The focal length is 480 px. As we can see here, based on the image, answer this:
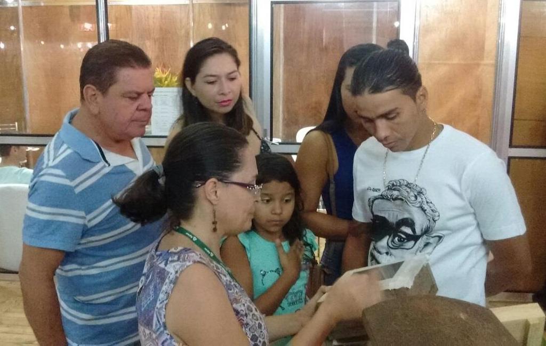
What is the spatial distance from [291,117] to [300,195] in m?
1.96

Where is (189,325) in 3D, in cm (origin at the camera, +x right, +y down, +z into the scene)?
(-15, 28, 88)

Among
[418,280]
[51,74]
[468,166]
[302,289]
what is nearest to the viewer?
[418,280]

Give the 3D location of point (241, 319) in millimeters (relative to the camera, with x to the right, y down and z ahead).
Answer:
(-63, 292, 962)

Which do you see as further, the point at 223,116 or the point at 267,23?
the point at 267,23

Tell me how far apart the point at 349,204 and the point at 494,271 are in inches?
20.4

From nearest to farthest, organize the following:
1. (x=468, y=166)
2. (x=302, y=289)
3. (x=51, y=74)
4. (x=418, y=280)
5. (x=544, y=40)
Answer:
(x=418, y=280)
(x=468, y=166)
(x=302, y=289)
(x=544, y=40)
(x=51, y=74)

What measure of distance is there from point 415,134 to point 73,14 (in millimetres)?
3362

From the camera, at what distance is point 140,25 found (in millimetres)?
3672

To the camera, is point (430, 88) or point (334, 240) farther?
point (430, 88)

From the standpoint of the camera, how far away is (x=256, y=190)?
108cm

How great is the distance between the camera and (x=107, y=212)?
1212mm

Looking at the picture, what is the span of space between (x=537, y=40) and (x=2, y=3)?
3994mm

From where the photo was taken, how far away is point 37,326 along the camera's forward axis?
4.04ft

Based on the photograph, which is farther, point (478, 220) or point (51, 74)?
point (51, 74)

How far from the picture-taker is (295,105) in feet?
11.6

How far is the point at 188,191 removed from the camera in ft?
3.33

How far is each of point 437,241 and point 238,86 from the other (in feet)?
2.95

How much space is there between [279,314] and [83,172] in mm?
742

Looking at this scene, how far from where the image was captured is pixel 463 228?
116cm

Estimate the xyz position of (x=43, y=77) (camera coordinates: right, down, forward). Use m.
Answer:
(-1.85, -0.77, 3.89)

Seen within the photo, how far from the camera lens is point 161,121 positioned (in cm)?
363

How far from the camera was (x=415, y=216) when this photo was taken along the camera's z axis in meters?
1.19
